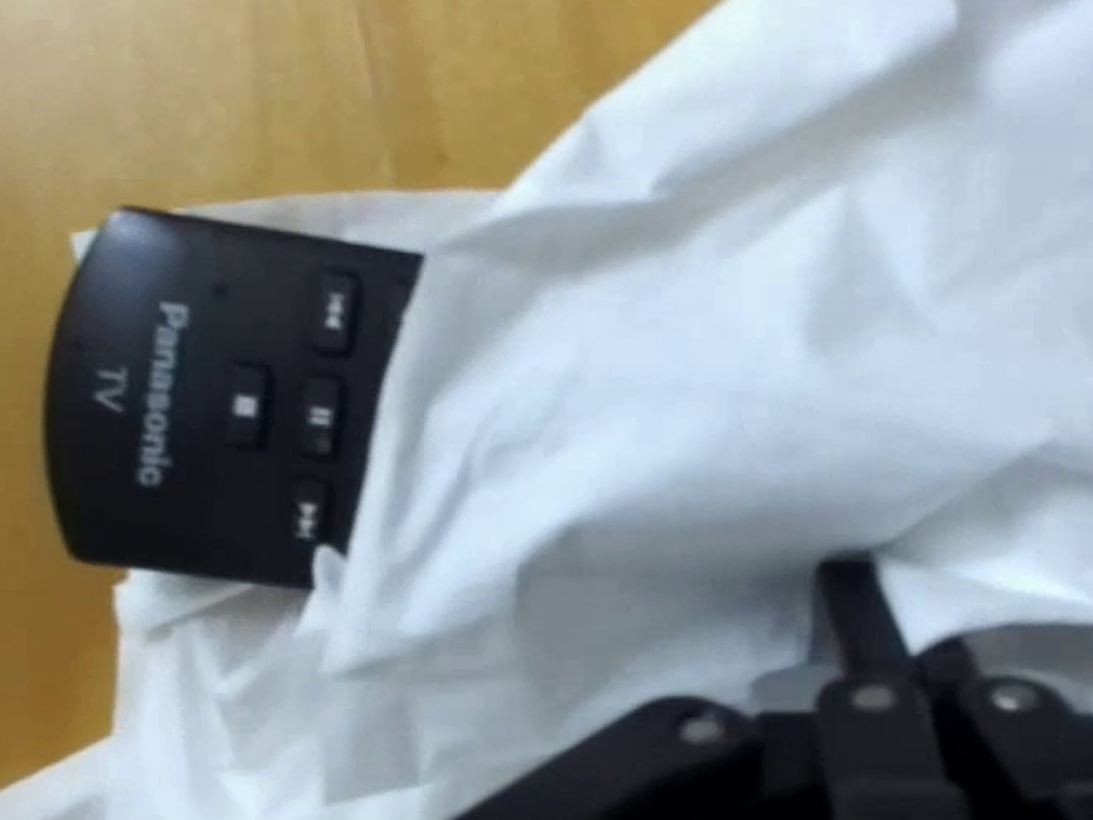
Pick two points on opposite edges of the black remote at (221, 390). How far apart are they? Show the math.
Physical span ≈ 4.9 cm
Edge pixels: (192, 573), (248, 226)
Apparent span = √((248 − 192)² + (573 − 226)²) = 351 px
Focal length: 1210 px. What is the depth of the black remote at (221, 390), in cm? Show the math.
Depth = focal length × physical span ÷ apparent span = 1210 × 4.9 ÷ 351 = 16.9 cm
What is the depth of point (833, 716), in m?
0.12
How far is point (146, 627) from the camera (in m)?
0.18
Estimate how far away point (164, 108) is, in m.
0.19
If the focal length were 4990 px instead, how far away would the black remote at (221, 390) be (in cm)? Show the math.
Depth = focal length × physical span ÷ apparent span = 4990 × 4.9 ÷ 351 = 69.7 cm
